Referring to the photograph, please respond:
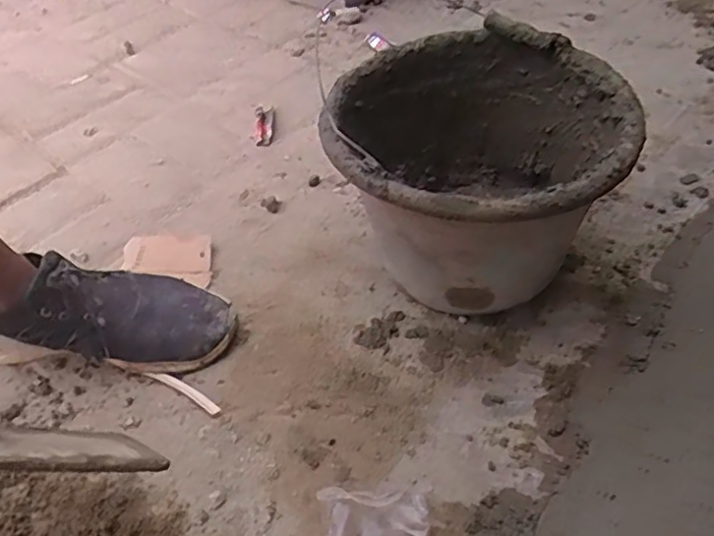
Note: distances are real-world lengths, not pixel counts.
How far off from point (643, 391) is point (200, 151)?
2.150ft

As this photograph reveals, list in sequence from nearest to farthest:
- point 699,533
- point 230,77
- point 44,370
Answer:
point 699,533
point 44,370
point 230,77

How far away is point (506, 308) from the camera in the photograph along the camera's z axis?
64.1cm

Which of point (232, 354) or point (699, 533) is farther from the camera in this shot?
point (232, 354)

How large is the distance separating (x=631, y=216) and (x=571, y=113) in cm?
18.2

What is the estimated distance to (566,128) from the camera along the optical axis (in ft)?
2.147

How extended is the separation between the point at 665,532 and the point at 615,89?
1.248 ft

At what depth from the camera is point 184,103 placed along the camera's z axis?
0.991 metres

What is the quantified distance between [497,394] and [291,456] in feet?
0.659

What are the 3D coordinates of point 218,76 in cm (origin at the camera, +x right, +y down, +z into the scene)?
(-22.8, -31.6, 103.0)

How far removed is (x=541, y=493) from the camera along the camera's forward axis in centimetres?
51.9

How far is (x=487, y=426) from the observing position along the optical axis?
1.857 ft

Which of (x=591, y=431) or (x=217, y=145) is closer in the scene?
(x=591, y=431)

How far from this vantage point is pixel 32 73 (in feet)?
3.631

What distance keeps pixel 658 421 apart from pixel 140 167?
0.719 metres

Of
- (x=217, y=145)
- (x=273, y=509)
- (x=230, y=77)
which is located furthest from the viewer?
(x=230, y=77)

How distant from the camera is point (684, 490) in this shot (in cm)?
47.8

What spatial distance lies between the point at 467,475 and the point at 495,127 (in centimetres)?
38.8

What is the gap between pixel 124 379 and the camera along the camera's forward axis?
63.0cm

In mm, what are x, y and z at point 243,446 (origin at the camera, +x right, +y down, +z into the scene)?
(-105, 164, 566)

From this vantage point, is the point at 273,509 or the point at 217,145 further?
the point at 217,145

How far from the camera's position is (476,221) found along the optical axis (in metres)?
0.497

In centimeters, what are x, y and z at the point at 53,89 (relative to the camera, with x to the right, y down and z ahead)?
(-52.2, -30.8, 107.0)
